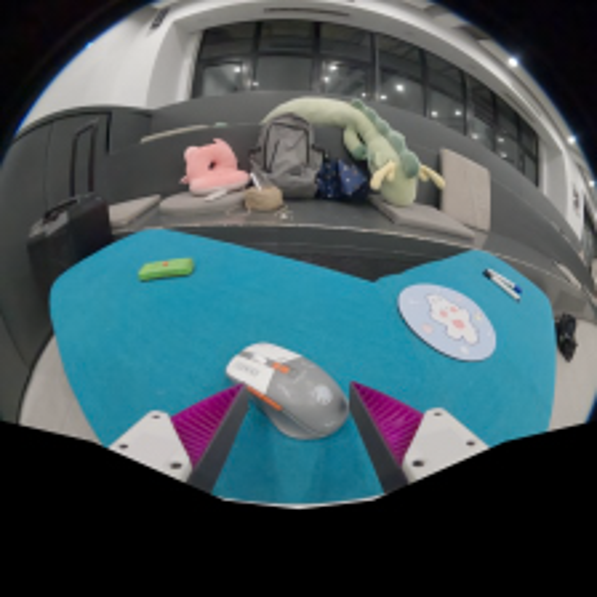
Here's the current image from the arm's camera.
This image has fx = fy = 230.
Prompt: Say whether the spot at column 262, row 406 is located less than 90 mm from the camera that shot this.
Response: nope

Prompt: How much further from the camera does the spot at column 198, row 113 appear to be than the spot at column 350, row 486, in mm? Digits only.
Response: 1080

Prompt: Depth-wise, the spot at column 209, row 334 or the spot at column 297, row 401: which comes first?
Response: spot at column 297, row 401

